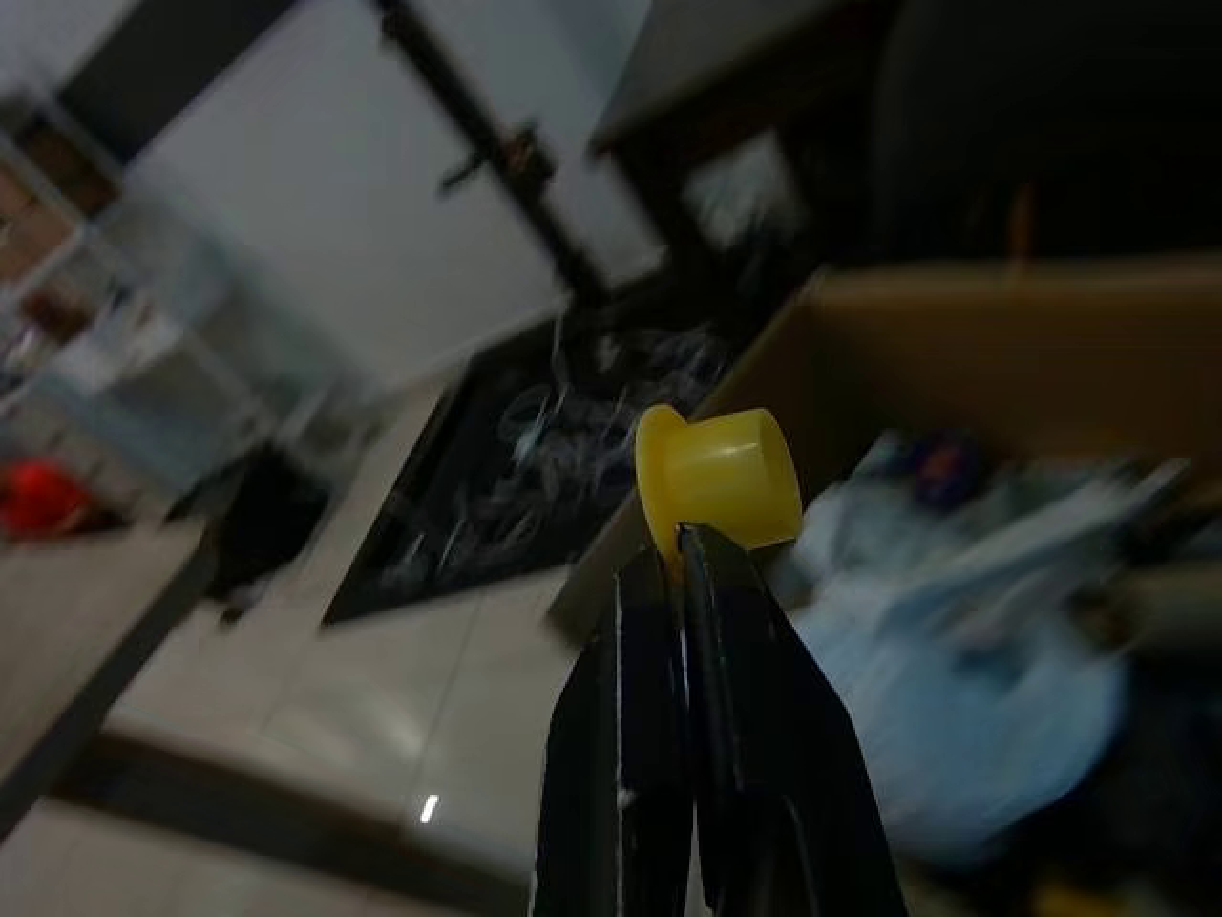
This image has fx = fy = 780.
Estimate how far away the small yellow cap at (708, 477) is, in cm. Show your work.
Actual span ≈ 2.5 cm
Edges: (641, 499), (790, 451)
Span in pixels = √((790 - 641)² + (499 - 451)²) = 157 px
Depth = focal length · actual span / span in pixels = 780 · 2.5 / 157 = 12.4 cm
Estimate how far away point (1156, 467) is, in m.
0.433
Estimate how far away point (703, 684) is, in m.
0.076
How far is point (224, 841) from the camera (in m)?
0.547
